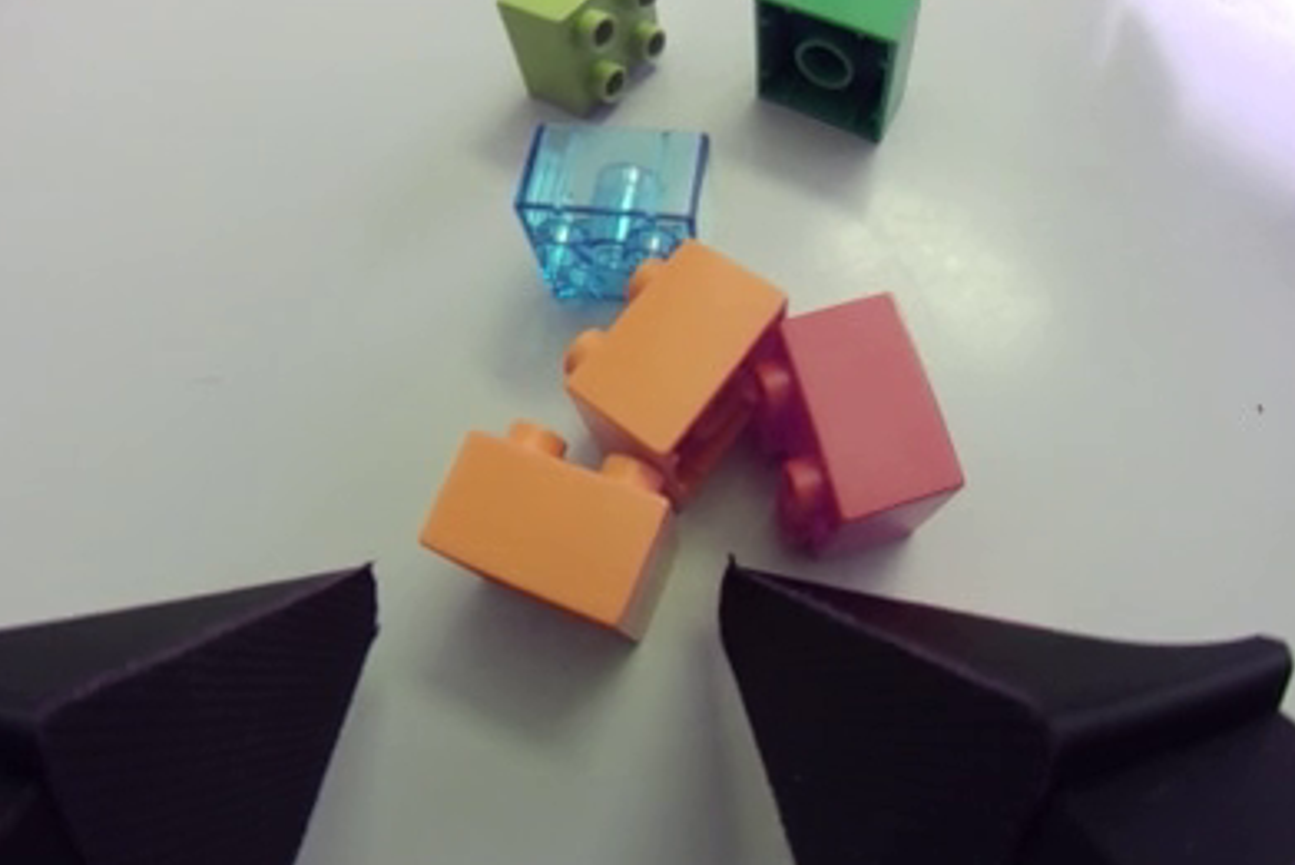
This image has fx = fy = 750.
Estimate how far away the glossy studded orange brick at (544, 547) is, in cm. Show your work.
Physical size ≈ 2.0 cm
Edge pixels: (524, 595), (580, 464)
Apparent size = sqrt((580 - 524)^2 + (595 - 464)^2) = 142 px
Distance = focal length * physical size / apparent size = 750 * 2.0 / 142 = 10.6 cm
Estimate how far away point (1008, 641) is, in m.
0.061
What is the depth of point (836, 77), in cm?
14.2
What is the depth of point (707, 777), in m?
0.111
